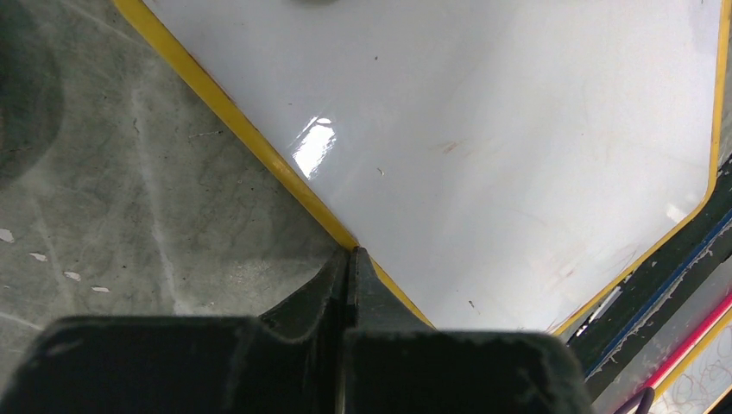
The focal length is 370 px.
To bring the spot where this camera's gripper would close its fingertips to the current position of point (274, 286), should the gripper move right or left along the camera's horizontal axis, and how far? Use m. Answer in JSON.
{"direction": "left", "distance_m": 0.030}

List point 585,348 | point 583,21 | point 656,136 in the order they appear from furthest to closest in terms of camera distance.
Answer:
point 585,348 → point 656,136 → point 583,21

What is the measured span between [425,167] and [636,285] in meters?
0.24

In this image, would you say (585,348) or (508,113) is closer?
(508,113)

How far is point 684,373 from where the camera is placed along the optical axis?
417 mm

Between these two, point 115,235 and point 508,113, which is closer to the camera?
point 115,235

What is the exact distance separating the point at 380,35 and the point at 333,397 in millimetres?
105

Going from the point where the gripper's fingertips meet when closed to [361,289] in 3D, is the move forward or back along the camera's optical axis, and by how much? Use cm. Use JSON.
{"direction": "back", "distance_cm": 5.3}

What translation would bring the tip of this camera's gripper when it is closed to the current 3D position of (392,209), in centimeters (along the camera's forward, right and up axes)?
(0.5, 1.7, 1.8)

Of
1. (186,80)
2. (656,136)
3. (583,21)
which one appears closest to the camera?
(186,80)

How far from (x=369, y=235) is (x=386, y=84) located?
0.199ft

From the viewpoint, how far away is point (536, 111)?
16.1 centimetres

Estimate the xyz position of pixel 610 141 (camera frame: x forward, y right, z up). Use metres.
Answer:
(0.191, 0.127, 0.035)

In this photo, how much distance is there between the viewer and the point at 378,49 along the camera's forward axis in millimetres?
121

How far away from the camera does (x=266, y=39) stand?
106 mm

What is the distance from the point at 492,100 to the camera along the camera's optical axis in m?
0.15

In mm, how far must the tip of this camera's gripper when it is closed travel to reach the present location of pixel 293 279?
25

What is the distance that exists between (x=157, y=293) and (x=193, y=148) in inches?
2.15

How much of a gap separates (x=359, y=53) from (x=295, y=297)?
79 millimetres

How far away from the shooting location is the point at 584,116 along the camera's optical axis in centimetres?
17.4

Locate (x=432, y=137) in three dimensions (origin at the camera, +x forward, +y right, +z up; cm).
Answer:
(14.6, 2.6, 2.8)

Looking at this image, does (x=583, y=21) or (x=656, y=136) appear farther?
(x=656, y=136)

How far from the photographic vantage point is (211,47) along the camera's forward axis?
10.1cm

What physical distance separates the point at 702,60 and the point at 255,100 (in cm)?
22.5

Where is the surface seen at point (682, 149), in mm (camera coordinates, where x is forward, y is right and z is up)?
(220, 190, 36)

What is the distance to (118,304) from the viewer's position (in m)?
0.12

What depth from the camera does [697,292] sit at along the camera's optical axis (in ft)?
1.10
